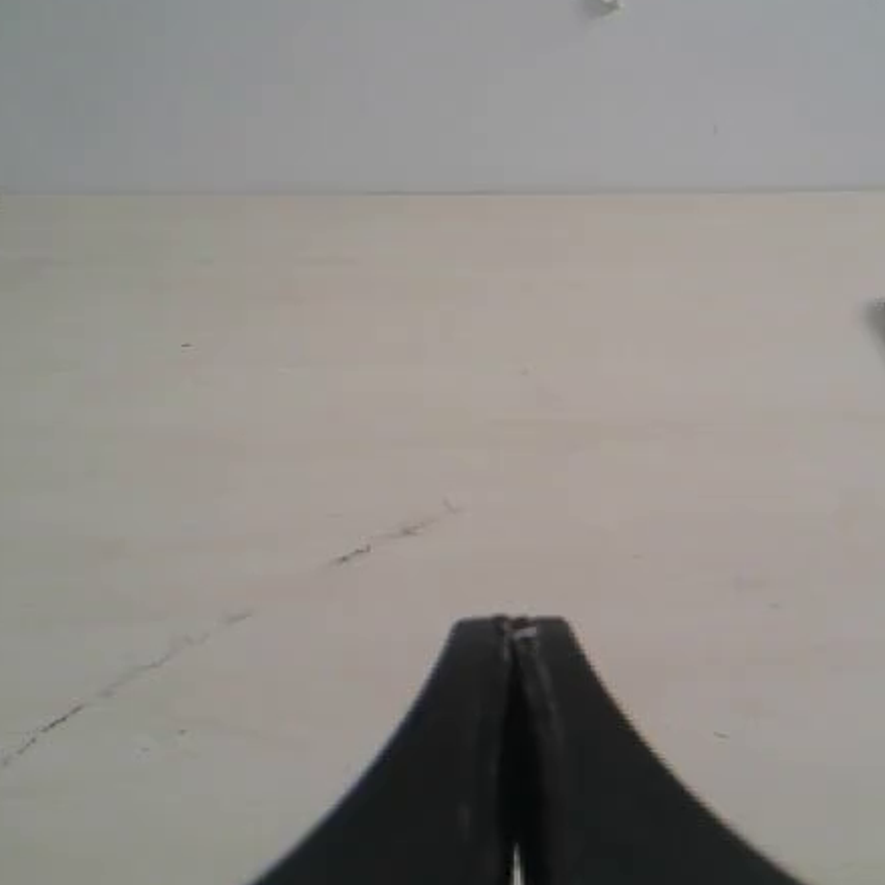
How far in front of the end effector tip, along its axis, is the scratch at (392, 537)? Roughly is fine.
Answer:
0.25 m
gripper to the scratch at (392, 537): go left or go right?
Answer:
left
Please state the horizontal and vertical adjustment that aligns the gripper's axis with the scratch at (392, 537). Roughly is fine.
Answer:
left by 0.04 m, down by 0.11 m
